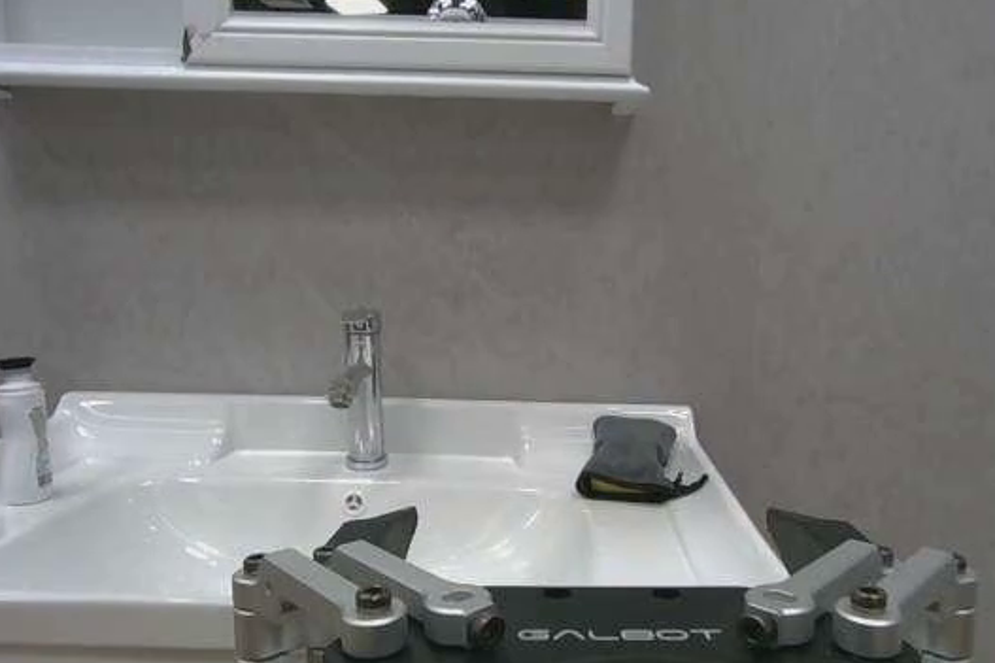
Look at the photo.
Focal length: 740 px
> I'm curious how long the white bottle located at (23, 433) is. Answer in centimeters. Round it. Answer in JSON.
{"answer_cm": 15}
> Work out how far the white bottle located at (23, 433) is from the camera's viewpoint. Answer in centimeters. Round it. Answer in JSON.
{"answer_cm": 72}
